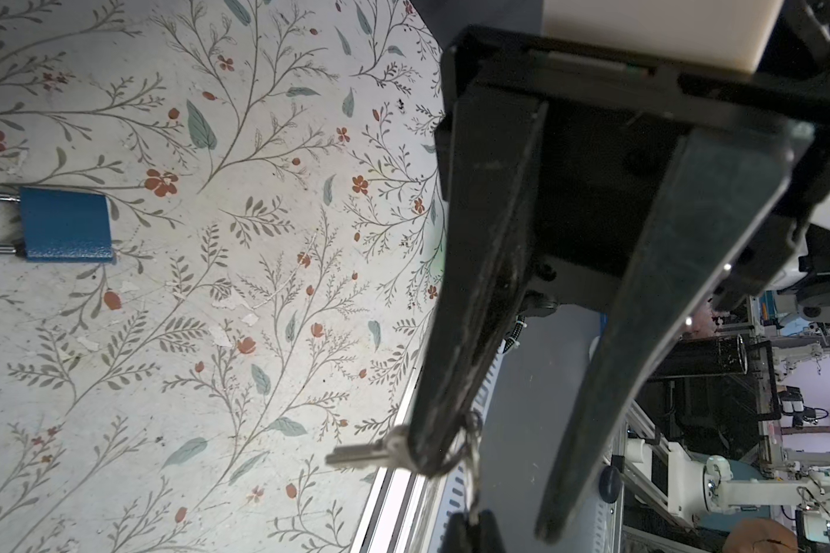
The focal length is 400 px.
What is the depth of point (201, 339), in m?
0.271
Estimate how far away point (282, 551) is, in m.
0.293
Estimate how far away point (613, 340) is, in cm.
7.5
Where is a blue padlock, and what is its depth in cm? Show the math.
Pixel: (66, 233)
Endpoints: (24, 256), (26, 187)
Size in the image = √((26 - 24)² + (256 - 187)²) = 69 px
Actual size ≈ 3.5 cm
Depth = focal length · actual size / size in the image = 400 · 3.5 / 69 = 20.3 cm
